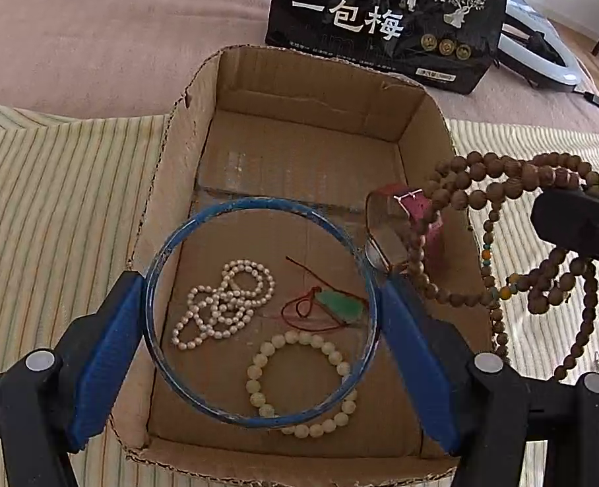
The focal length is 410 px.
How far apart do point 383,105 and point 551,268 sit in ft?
0.68

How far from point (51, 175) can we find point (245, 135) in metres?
0.15

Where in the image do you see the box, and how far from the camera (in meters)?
[313,76], 0.282 meters

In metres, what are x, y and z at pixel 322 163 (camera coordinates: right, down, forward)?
(0.017, -0.059, 0.298)

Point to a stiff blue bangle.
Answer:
(260, 314)

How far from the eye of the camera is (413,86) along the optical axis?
0.921 feet

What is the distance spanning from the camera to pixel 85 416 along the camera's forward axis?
6.8 centimetres

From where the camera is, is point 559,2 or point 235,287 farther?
point 559,2

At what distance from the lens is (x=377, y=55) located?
364mm

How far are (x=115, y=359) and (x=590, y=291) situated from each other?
0.16 metres

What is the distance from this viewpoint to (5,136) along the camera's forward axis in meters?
0.24

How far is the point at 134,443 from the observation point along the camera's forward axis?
0.16 metres

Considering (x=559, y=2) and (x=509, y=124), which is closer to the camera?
(x=509, y=124)

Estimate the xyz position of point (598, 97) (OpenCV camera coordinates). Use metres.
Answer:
(0.490, -0.203, 0.492)

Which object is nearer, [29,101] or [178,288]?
[178,288]

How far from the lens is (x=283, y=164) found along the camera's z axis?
0.951ft

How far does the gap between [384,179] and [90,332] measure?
258 mm

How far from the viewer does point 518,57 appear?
43.2 cm

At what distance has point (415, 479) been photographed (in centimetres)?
14.9
